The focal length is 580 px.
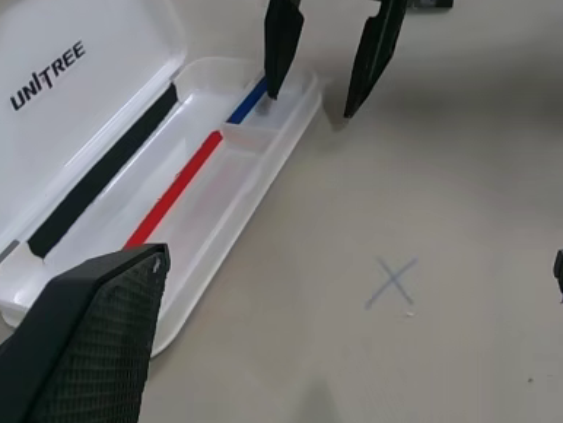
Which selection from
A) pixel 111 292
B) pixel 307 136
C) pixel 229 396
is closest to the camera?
pixel 111 292

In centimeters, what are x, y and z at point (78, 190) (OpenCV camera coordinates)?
(-10.0, -1.0, 29.2)

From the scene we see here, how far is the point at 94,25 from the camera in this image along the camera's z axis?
287 millimetres

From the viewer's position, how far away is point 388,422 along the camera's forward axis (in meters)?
0.21

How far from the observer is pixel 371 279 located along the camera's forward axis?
0.25 meters

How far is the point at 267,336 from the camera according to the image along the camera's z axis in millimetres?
239

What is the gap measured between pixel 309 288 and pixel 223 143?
0.11 m

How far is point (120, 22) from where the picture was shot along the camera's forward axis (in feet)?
0.99

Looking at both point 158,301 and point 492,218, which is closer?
point 158,301

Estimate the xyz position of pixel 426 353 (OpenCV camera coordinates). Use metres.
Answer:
(0.057, 0.056, 0.221)

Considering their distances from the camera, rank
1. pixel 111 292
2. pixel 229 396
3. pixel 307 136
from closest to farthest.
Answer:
pixel 111 292, pixel 229 396, pixel 307 136

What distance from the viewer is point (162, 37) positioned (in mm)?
331

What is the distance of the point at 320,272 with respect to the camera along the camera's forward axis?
256 mm

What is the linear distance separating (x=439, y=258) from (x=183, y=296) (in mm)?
112

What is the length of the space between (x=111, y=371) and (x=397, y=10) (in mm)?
258

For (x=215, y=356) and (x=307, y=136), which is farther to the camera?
(x=307, y=136)

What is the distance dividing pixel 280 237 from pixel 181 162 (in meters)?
0.08

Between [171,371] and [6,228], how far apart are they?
98 millimetres

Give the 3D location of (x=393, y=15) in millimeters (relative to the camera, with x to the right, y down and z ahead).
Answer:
(56, -99, 290)

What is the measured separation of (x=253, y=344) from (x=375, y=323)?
0.05m

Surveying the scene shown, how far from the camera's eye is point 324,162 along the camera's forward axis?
0.31 m

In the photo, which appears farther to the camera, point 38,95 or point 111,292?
point 38,95

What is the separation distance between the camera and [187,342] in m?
0.24
